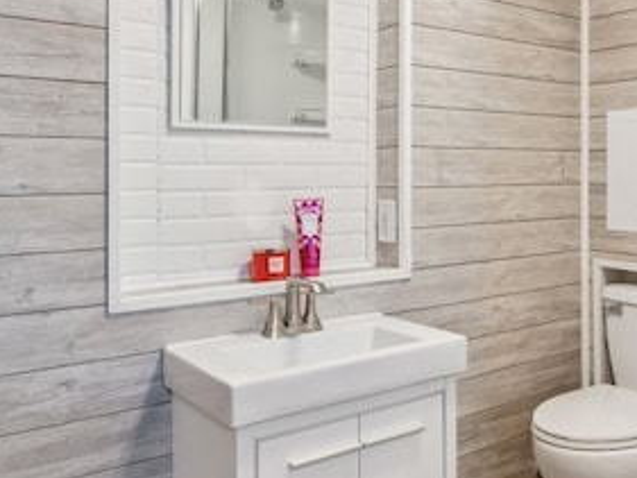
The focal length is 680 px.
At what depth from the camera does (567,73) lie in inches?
99.2

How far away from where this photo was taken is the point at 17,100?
1581mm

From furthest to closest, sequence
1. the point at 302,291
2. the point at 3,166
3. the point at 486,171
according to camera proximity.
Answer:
the point at 486,171
the point at 302,291
the point at 3,166

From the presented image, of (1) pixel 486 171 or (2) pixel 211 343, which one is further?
(1) pixel 486 171

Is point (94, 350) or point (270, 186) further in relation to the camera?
point (270, 186)

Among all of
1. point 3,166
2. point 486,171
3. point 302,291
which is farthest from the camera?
point 486,171

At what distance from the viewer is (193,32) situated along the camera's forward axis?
191 centimetres

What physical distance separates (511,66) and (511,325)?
3.06ft

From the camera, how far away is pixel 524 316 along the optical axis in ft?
8.07

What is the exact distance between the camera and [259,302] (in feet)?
6.39

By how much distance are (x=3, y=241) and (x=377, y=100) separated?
1.19 metres

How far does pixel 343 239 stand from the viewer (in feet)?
7.33

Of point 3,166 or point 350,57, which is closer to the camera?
point 3,166

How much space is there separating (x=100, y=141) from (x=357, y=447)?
0.95 m

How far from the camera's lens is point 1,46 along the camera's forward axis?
1557 mm

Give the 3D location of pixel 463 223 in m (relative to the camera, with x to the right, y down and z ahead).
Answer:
(0.50, -0.06, 2.29)

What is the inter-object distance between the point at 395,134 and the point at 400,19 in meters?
0.37

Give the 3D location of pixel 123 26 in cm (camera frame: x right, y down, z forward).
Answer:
(-51, -57, 183)

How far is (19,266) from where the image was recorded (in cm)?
161

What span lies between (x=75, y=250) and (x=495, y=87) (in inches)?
57.6

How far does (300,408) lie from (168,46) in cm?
103

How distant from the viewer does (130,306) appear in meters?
1.74

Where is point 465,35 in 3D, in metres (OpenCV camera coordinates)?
(0.51, -0.70, 2.24)
